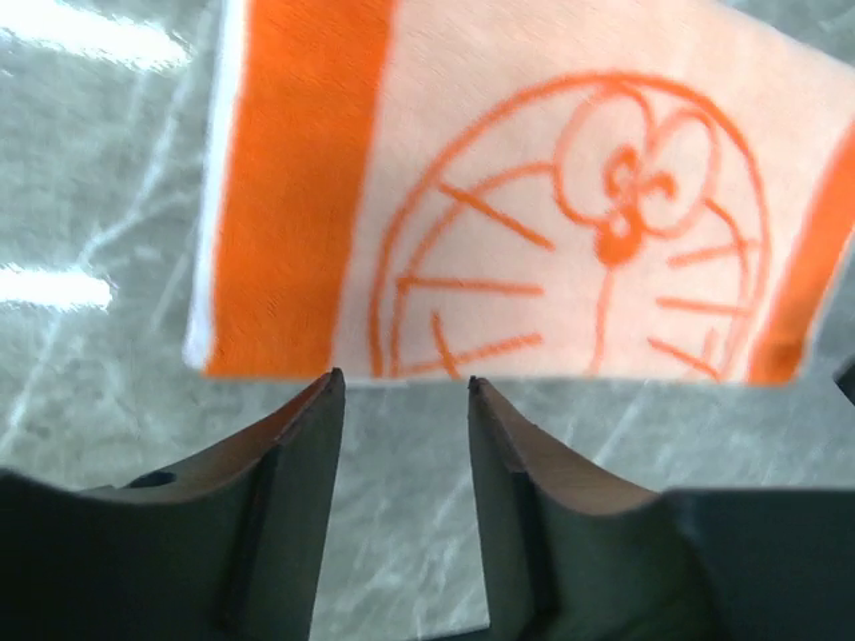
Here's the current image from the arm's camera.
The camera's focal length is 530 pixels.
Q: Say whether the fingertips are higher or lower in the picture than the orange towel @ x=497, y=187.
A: lower
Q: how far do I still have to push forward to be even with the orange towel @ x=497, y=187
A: about 10.6 centimetres
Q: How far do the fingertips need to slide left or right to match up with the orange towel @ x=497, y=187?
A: right 3.5 centimetres
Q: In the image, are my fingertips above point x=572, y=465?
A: yes
